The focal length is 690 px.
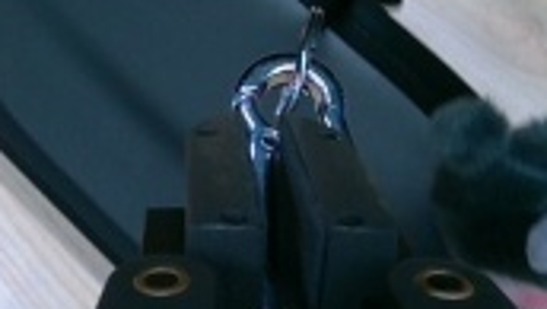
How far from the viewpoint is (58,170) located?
305 mm

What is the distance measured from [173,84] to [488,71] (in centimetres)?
14.5

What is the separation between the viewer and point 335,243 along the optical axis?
0.240ft

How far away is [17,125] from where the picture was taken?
1.010 ft

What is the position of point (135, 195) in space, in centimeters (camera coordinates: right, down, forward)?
(-6.2, 1.8, 30.5)

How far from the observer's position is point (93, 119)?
0.310m

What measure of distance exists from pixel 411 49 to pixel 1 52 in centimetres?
18.6

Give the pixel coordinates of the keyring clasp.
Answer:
[290,93]

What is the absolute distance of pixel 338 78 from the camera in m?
0.318

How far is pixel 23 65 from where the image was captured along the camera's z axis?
1.024ft

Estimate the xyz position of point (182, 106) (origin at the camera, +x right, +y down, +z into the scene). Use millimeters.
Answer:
(-42, -22, 313)

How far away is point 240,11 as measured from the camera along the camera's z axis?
1.055 ft

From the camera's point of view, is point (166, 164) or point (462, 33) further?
point (462, 33)

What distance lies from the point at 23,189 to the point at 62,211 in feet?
0.081

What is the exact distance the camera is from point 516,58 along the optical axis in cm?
33.1
